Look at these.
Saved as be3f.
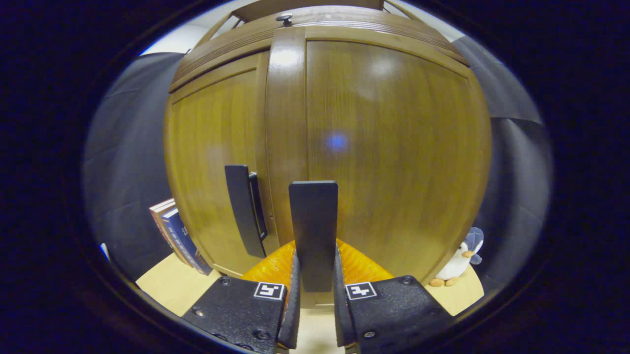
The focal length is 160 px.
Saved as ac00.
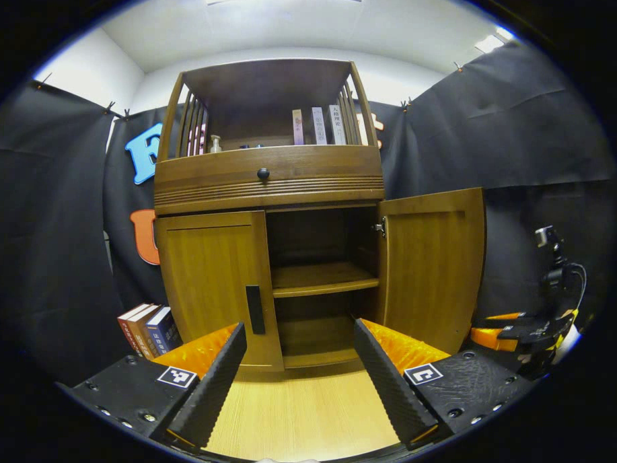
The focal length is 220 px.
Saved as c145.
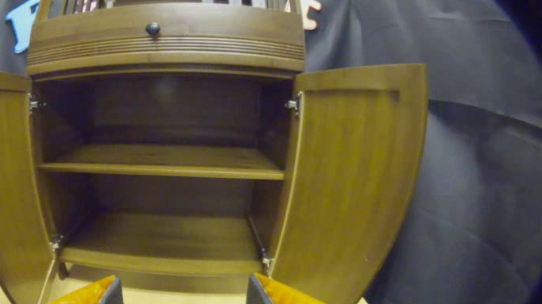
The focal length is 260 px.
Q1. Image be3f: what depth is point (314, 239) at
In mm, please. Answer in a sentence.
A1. I'd say 122 mm.

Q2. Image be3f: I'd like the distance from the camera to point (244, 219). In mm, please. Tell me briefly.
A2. Around 160 mm.

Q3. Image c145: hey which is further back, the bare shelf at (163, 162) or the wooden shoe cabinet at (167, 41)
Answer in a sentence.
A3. The bare shelf sits farther back.

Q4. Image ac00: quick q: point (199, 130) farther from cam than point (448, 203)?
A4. Yes

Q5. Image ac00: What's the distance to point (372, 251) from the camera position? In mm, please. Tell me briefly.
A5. Roughly 572 mm from the viewpoint.

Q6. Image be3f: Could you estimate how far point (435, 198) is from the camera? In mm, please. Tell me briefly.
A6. 151 mm, roughly.

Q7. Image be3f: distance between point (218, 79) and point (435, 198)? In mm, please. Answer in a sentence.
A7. It comes to 345 mm.

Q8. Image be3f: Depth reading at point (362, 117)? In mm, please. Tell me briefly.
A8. Roughly 139 mm.

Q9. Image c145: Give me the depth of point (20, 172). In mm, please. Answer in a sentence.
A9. That's 265 mm.

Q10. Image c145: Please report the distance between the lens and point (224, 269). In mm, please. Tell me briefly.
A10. Approximately 465 mm.

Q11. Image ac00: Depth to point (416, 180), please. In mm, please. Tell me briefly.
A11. Looks like 1133 mm.

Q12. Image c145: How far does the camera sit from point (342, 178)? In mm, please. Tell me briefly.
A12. Close to 320 mm.

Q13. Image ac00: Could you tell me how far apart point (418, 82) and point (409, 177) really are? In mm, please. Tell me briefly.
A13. Roughly 988 mm in a straight line.

